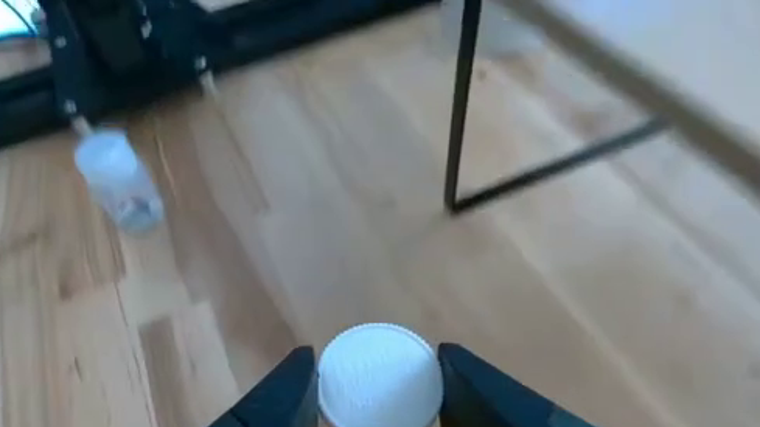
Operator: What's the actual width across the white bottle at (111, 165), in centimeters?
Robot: about 3.5 cm
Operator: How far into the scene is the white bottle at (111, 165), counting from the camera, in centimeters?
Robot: about 29.6 cm
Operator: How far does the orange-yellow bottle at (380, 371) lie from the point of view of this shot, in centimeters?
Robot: about 9.9 cm
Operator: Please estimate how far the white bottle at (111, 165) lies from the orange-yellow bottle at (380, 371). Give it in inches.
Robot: about 10.1 in
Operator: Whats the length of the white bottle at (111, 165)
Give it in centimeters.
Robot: about 6.9 cm
